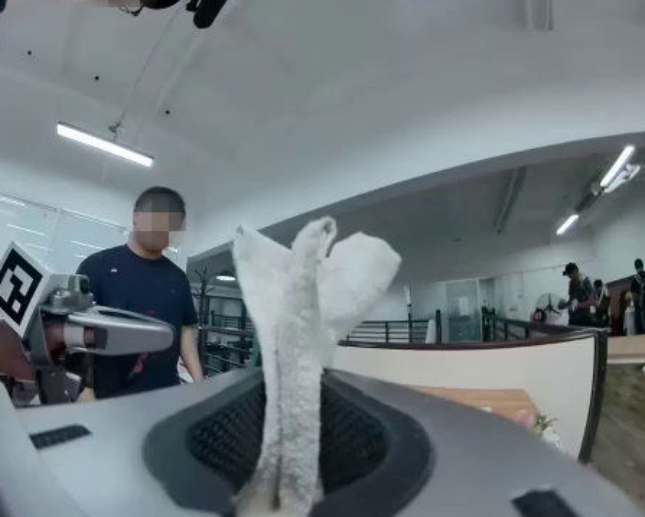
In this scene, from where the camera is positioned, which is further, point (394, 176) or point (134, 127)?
point (134, 127)

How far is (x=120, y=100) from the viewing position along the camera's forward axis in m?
1.758

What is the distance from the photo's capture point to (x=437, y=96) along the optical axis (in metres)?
1.497

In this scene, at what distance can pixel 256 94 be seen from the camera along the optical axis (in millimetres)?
2264

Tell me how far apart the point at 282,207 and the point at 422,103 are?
5.443ft

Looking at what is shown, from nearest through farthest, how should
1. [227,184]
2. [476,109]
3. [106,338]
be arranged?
[106,338]
[476,109]
[227,184]

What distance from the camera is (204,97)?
84.55 inches

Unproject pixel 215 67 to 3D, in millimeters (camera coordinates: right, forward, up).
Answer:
(-1161, 1819, 2207)

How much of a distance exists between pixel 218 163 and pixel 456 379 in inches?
161.00

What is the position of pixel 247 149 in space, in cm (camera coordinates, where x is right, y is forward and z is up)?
(-111.4, 297.5, 166.9)

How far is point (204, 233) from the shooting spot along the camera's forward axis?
10.622ft

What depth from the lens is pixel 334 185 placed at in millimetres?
1919

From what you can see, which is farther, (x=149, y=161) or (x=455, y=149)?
(x=149, y=161)

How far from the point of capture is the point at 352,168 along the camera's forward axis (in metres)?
1.844

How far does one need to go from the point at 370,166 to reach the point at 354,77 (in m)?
1.312

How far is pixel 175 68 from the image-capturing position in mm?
1669

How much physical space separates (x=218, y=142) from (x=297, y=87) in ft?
4.847

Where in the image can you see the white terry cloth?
(292, 350)
